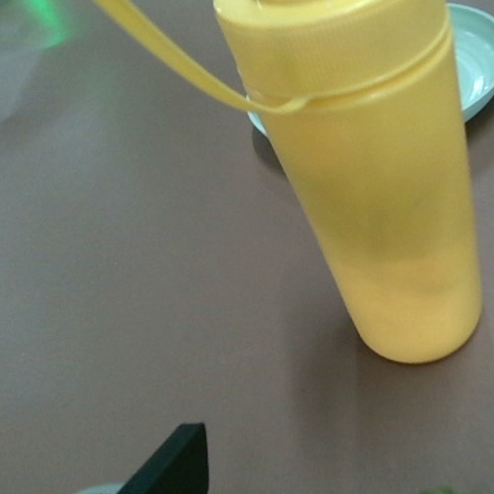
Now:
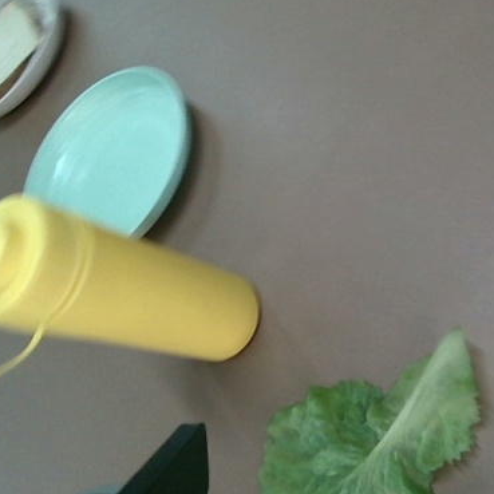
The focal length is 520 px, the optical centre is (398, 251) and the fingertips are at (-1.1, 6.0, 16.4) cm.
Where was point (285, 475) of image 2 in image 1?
out of view
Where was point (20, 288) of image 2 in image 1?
[352, 5]
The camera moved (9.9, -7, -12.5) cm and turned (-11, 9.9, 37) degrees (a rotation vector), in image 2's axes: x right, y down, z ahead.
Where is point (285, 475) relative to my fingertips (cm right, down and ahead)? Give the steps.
Same point in image 1: out of view, so can't triangulate
Estimated depth: about 31.8 cm
Right of the camera: about -6.9 cm
Down from the camera: about 13.9 cm
Offset = (right, down, depth) - fingertips = (-6.9, 13.9, 31.8) - (-1.1, 6.0, 16.4) = (-5.8, 7.9, 15.4) cm
Is that point where the fingertips would close? no
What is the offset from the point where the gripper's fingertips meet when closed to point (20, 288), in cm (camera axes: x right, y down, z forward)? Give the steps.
Same point in image 1: (352, 5)
Lens distortion: small
Corrected for the turn = (352, 5) rotated by (11, -9.9, -37) degrees = (54, -18)
Disparity in y = -18 - 288 = -306 px
Pixels from centre = -18 - 251 = -269 px
Depth = (focal length * move down - pixels from centre * move ahead) / disparity = (520 * (-7) - (-269) * (-12.5)) / (-306) = (-3640 - 3362.5) / (-306) = -7002.5 / (-306) = 22.9 cm
Right of the camera: about -16.9 cm
Down from the camera: about 1.7 cm
Offset = (right, down, depth) - fingertips = (-16.9, 1.7, 22.9) - (-1.1, 6.0, 16.4) = (-15.8, -4.3, 6.5) cm
Is that point where the fingertips would close? no
